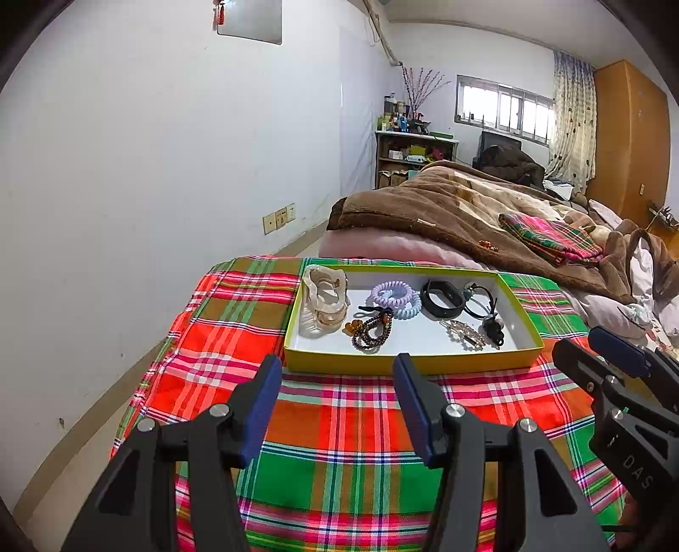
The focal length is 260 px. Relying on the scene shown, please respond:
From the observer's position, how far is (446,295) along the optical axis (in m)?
0.335

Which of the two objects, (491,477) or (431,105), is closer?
(491,477)

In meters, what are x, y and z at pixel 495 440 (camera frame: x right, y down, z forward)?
(0.051, 0.047, 0.062)

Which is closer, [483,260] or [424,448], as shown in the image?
[424,448]

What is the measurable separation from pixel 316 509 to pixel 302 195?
4.734ft

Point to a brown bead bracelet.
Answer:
[372,332]

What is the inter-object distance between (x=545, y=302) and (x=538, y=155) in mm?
2500

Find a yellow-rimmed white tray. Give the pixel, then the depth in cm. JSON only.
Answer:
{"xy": [413, 337], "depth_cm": 27.9}

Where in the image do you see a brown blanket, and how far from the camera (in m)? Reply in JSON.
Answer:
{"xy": [467, 208], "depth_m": 0.685}

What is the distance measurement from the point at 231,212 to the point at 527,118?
9.155 ft

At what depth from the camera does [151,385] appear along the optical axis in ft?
0.695

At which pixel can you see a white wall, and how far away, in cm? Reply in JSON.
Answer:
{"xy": [149, 178], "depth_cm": 61.5}

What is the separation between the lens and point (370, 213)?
549mm

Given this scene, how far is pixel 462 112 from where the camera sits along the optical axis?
190.5cm

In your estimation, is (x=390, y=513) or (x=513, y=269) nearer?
(x=390, y=513)

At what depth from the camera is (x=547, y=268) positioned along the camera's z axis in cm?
46.2

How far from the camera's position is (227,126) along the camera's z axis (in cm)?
80.8

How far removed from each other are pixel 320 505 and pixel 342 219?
53.4cm

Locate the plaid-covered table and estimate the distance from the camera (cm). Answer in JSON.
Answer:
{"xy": [361, 429], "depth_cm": 19.5}

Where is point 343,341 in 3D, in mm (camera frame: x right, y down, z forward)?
(9, 53, 277)

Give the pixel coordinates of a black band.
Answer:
(441,297)

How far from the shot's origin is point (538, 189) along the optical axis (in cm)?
161.1

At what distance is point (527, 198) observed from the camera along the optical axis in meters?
1.180
